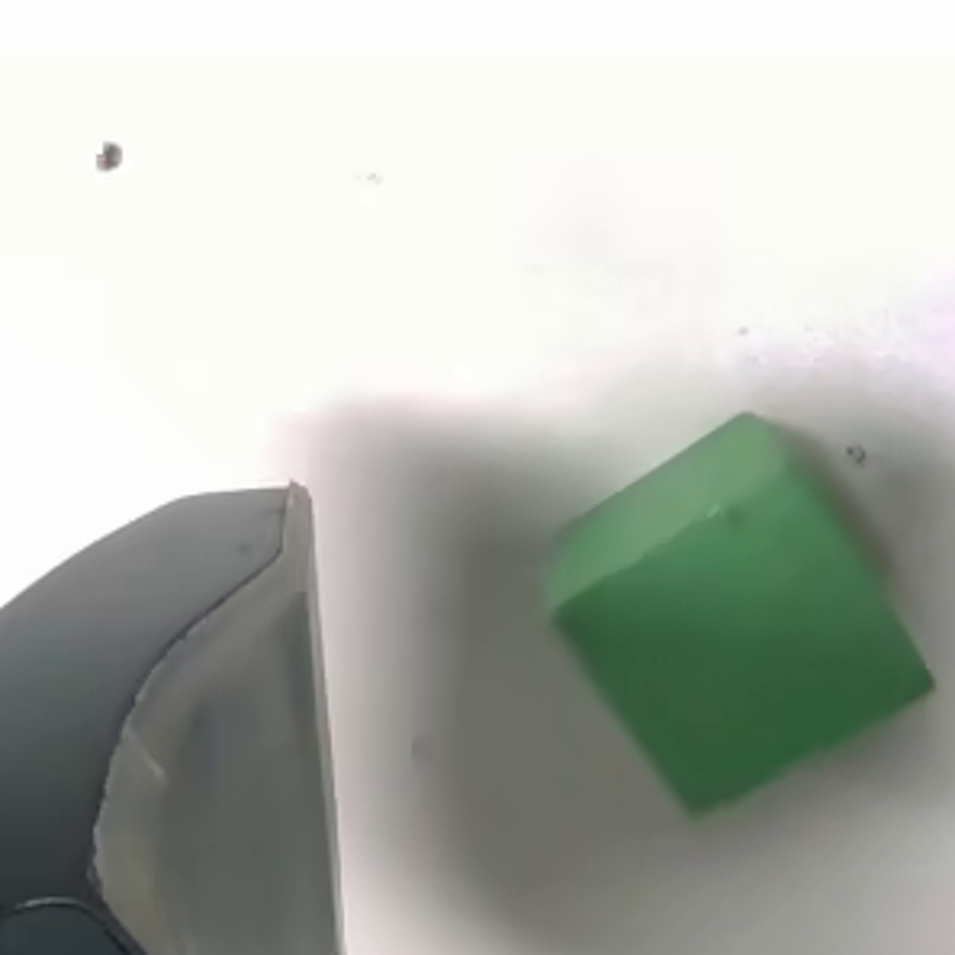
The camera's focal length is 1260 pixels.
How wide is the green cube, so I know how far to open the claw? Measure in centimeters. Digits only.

4.0

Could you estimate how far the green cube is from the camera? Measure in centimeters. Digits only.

17.9

